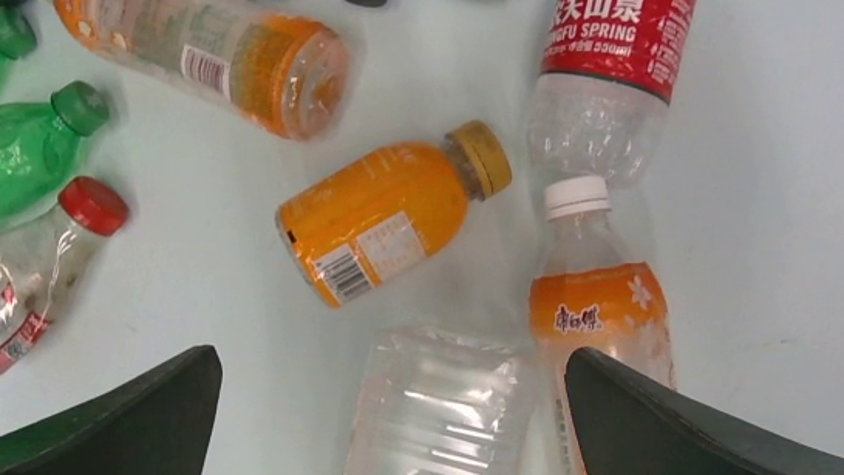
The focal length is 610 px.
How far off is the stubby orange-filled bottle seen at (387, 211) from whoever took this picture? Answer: The stubby orange-filled bottle seen at (387, 211) sits 29.0 cm from the camera.
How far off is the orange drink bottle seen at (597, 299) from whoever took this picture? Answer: The orange drink bottle seen at (597, 299) sits 26.5 cm from the camera.
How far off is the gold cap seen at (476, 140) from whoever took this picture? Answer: The gold cap seen at (476, 140) sits 30.2 cm from the camera.
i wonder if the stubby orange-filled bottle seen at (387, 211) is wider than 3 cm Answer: yes
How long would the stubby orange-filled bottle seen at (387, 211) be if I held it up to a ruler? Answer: Judging from the image, the stubby orange-filled bottle seen at (387, 211) is about 11.6 cm long.
